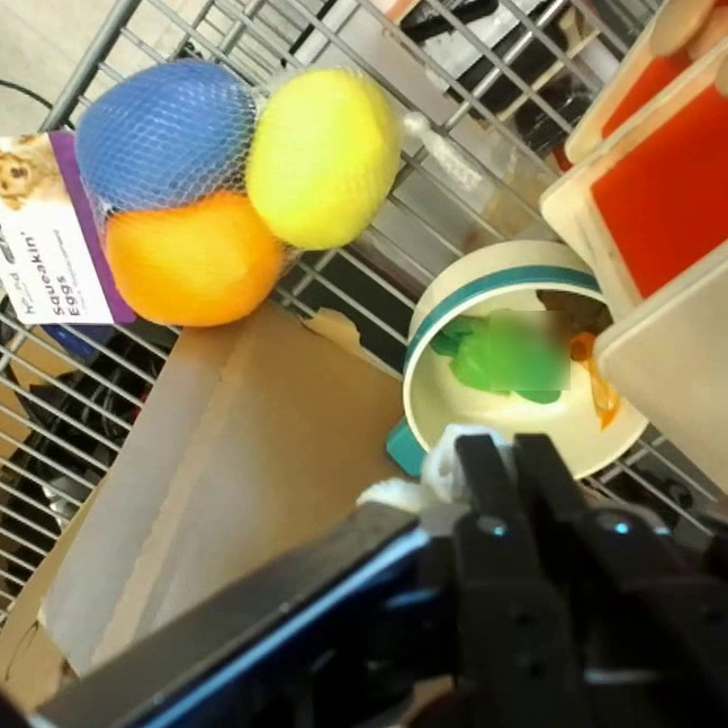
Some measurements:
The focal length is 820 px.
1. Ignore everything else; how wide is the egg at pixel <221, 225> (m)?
roughly 0.083 metres
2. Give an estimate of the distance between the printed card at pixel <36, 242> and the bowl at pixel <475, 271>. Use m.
roughly 0.224 metres
